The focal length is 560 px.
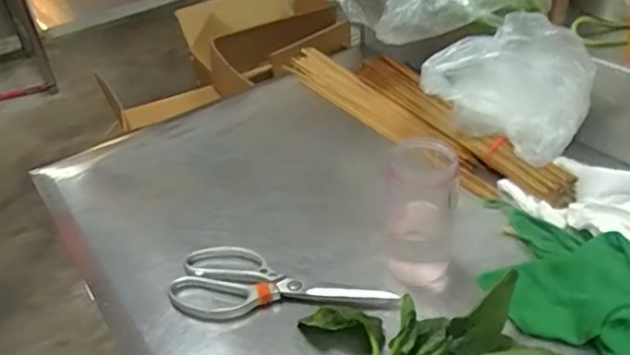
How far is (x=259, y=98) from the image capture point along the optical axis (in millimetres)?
938

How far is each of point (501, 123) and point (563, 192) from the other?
111mm

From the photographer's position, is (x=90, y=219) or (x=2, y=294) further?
(x=2, y=294)

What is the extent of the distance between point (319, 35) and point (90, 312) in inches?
46.80

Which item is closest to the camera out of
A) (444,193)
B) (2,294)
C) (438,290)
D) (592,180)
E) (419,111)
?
(444,193)

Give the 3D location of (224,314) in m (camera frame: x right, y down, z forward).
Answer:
(-0.088, 0.134, 0.549)

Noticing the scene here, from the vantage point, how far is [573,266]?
1.797ft

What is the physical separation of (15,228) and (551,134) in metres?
1.74

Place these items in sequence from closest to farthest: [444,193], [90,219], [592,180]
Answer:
1. [444,193]
2. [592,180]
3. [90,219]

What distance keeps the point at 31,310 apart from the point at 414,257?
137.6 cm

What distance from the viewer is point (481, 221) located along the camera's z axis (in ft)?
2.15

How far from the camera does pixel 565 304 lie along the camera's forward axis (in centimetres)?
53.4

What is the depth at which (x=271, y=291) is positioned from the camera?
558 millimetres

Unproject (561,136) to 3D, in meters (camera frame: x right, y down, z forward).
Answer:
(0.265, -0.044, 0.603)

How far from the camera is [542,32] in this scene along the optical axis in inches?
25.21

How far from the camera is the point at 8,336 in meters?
1.47

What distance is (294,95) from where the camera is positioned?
0.90 metres

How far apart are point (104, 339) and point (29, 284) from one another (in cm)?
35.1

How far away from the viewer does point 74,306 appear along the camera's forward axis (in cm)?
154.3

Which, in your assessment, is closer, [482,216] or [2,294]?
[482,216]

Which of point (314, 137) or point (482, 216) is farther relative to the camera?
point (314, 137)

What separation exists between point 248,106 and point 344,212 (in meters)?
0.34

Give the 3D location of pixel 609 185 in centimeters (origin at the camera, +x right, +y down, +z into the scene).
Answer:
(33.0, 0.9, 62.9)
